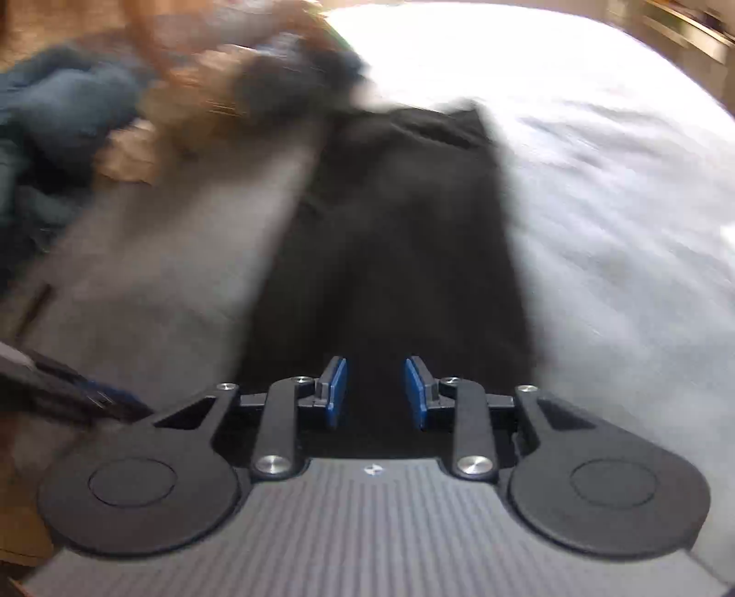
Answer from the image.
point column 511, row 151/point column 470, row 356 farther from lens: point column 511, row 151
point column 279, row 344 camera depth (meters): 0.258
point column 664, row 244 depth from viewpoint (meters): 0.242
point column 507, row 147 camera distance (meters): 0.361
depth at point column 503, row 294 (meters): 0.250
